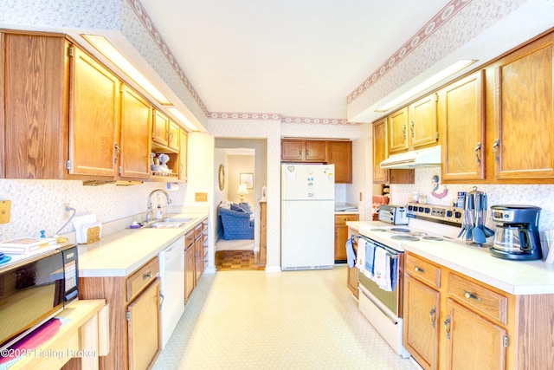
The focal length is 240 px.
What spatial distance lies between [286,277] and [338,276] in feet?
2.37

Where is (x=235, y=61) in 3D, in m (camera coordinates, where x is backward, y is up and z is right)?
(-2.08, 1.06, -0.35)

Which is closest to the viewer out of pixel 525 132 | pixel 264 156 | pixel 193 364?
pixel 525 132

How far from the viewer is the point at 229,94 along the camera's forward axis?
284 centimetres

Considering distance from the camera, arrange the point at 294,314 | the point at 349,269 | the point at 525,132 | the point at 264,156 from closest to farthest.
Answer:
the point at 525,132 → the point at 294,314 → the point at 349,269 → the point at 264,156

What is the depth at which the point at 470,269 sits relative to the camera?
4.19 ft

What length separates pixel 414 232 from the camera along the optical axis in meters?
2.25

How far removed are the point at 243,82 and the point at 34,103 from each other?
1.69 m

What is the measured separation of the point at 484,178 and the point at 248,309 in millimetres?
2339

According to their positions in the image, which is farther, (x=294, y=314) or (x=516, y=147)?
(x=294, y=314)

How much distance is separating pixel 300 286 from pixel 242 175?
5.24 meters

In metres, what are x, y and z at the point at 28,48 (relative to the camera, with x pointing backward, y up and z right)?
(-1.20, 0.68, -1.24)

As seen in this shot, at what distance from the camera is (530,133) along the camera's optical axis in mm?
1298

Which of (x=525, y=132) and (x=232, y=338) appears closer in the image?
(x=525, y=132)

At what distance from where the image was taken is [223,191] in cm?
666

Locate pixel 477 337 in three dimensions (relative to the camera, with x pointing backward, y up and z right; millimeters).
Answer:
(-1256, -792, 1042)

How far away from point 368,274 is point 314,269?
5.42 ft

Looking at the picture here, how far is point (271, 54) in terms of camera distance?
1.96 meters

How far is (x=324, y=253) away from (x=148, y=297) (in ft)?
8.56

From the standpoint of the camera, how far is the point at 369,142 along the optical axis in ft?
12.4

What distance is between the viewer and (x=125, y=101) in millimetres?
1763

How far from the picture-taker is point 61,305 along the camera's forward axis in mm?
1110

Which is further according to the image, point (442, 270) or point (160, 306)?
point (160, 306)
